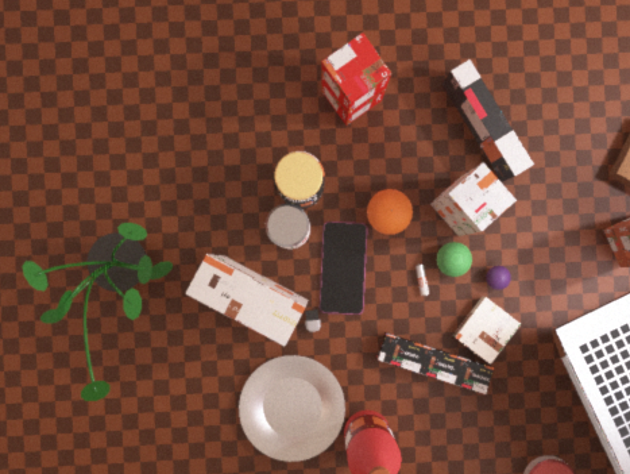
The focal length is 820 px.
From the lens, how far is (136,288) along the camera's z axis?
53.09 inches

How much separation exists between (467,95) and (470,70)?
38mm

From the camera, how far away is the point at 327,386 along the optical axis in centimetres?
132.9

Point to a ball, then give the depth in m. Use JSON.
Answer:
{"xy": [453, 259], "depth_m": 1.290}

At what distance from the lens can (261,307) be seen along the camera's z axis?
1124 mm

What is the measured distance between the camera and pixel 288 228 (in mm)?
1228

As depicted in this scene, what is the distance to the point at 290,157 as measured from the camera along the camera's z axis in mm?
1202

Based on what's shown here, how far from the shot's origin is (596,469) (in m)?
1.332

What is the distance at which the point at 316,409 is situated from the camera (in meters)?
1.335

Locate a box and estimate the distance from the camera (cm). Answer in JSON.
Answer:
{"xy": [354, 79], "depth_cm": 116.1}

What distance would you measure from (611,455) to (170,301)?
0.718 metres

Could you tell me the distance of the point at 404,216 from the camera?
1288 mm

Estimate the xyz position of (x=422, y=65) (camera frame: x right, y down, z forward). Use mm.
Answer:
(179, -284, 1358)

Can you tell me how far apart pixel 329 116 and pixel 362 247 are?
0.730ft

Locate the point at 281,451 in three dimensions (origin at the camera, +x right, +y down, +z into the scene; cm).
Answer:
(-5.5, 35.0, 132.4)
